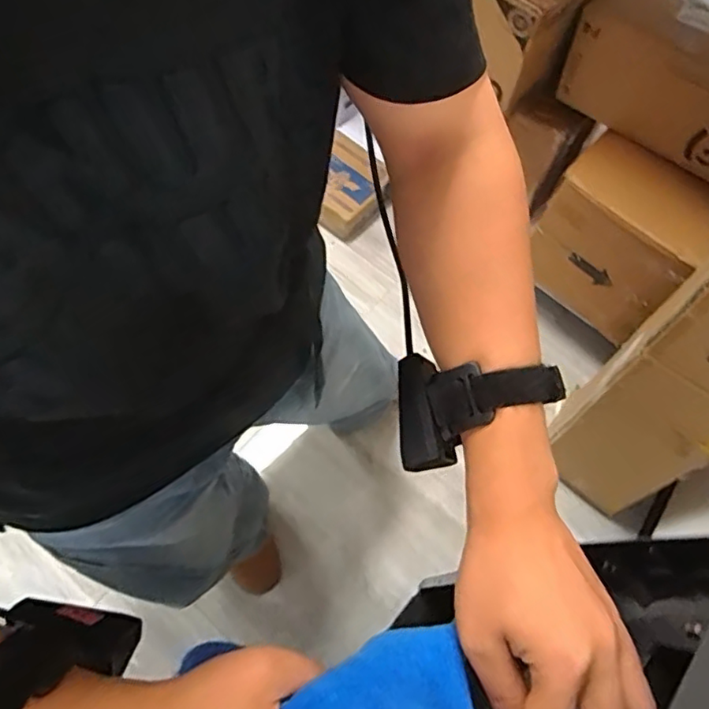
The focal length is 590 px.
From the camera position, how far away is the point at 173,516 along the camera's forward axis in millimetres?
639

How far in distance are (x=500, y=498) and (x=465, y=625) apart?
0.06 m

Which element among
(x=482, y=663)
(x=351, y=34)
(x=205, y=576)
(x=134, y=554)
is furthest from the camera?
(x=205, y=576)

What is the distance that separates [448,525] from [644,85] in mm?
957

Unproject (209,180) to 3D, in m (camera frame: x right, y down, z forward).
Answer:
(-0.062, -0.076, 0.254)

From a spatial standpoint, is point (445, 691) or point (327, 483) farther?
point (327, 483)

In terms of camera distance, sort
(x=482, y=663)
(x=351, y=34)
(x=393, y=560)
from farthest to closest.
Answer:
1. (x=393, y=560)
2. (x=482, y=663)
3. (x=351, y=34)

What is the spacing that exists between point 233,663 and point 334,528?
0.92 m

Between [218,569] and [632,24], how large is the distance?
1.17 meters

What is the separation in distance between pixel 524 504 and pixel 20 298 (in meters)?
0.25

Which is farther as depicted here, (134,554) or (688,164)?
(688,164)

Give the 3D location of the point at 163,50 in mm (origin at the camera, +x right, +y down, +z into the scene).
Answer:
(-67, -108, 204)

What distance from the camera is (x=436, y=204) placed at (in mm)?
333

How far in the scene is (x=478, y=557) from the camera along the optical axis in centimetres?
31.5

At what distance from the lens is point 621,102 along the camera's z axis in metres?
1.04

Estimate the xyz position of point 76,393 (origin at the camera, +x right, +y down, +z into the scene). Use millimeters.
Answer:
(-134, 17, 311)

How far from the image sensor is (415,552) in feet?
4.11

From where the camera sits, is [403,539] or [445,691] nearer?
[445,691]

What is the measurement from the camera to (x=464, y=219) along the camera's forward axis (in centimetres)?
32.9

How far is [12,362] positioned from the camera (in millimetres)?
260

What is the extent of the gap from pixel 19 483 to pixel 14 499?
0.03 m

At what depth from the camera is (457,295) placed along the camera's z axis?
0.34m

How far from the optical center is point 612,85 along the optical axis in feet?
3.43
